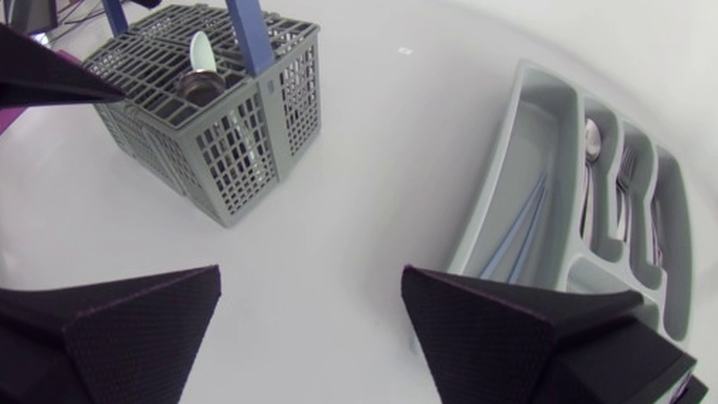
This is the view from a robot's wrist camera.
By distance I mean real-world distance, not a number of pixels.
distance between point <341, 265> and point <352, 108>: 0.185 meters
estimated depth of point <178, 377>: 0.069 meters
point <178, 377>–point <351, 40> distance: 0.476 meters
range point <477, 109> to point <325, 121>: 0.184 meters
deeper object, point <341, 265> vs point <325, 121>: point <325, 121>
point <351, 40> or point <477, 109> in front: point <477, 109>
